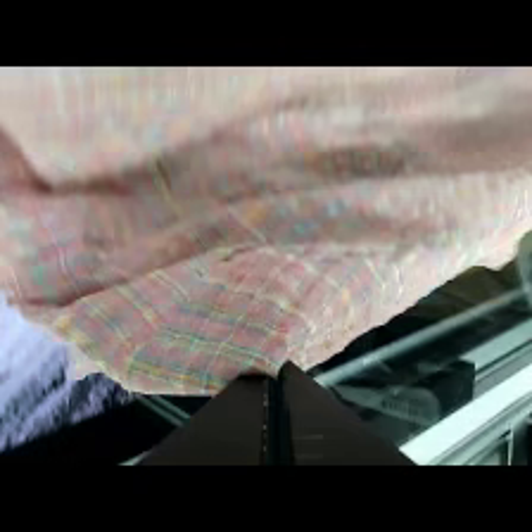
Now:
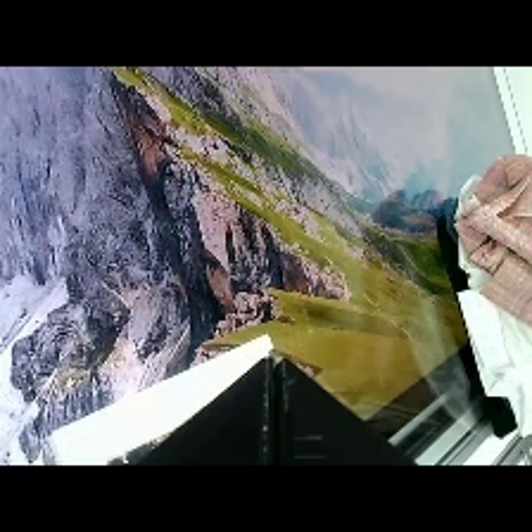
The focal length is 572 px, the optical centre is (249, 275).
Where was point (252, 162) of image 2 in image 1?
out of view
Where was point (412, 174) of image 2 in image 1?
out of view
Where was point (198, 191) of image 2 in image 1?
out of view
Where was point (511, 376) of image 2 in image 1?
out of view
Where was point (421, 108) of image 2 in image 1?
out of view
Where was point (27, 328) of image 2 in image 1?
out of view
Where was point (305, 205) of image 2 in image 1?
out of view
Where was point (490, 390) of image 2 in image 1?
out of view
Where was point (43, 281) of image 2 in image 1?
out of view
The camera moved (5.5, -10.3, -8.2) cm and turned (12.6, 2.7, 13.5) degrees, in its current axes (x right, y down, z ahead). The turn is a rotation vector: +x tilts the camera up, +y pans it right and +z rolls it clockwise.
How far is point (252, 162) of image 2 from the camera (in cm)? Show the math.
Same point in image 1: out of view, so can't triangulate
Depth ≈ 60.1 cm
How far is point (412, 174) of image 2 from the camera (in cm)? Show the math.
Same point in image 1: out of view, so can't triangulate
Depth ≈ 80.0 cm
